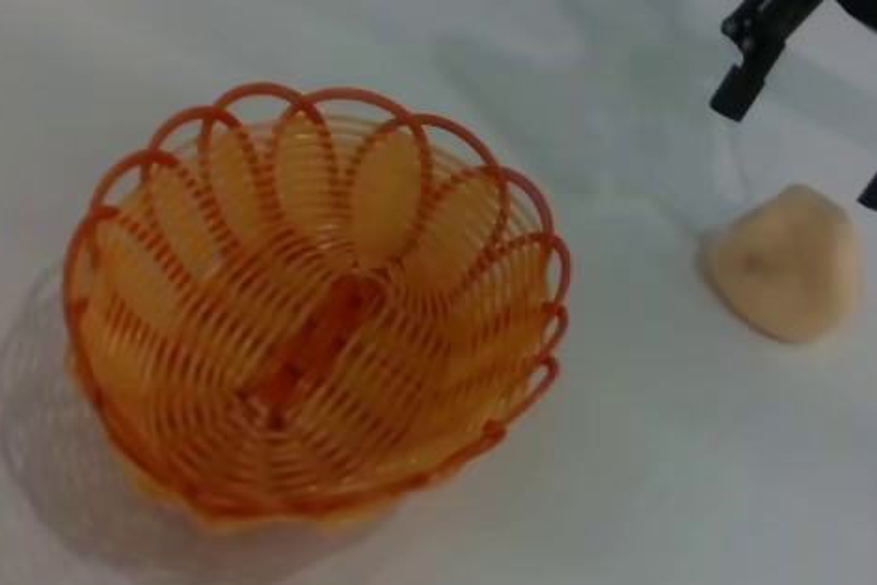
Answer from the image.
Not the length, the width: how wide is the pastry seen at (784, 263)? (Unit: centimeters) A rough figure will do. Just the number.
6
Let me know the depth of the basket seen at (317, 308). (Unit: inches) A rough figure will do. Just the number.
14
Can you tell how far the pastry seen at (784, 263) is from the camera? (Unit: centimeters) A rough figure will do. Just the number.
43
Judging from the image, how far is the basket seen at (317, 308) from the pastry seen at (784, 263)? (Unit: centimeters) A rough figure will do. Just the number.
19
